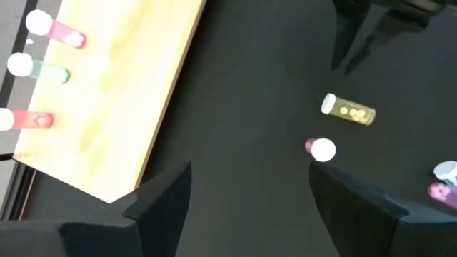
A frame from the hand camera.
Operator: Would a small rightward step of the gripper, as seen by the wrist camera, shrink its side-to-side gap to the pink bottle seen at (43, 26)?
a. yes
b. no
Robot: b.
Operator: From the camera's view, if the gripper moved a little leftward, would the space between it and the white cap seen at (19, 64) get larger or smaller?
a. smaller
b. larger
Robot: a.
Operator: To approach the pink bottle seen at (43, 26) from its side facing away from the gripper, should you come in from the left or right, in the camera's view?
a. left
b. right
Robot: a.
